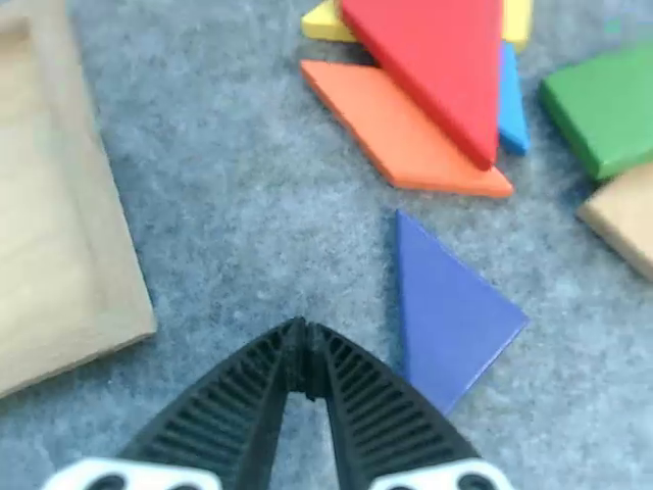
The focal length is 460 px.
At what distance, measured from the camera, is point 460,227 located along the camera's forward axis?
13.2cm

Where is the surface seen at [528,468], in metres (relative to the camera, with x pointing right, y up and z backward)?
(0.050, -0.059, -0.122)

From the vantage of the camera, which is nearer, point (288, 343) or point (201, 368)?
point (288, 343)

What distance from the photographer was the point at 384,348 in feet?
0.425

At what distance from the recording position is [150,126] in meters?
0.146

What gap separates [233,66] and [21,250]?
0.087 meters

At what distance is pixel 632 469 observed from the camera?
0.119m

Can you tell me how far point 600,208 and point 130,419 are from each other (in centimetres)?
14.3

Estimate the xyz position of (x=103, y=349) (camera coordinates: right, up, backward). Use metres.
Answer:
(-0.066, -0.029, -0.131)

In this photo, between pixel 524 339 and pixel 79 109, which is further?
pixel 79 109

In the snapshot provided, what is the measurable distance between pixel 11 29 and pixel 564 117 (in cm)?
17.4

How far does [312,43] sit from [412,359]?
100 mm

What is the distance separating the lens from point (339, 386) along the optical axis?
9.7cm

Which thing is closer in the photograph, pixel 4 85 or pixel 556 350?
pixel 556 350

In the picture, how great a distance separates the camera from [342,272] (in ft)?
0.438

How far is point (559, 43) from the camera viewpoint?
0.450ft

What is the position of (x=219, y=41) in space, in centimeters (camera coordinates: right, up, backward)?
(-3.8, 6.5, -14.8)

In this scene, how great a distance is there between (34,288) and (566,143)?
164mm

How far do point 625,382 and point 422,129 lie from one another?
8.8 centimetres

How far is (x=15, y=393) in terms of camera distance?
0.140m

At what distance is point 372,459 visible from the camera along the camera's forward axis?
7.9 cm
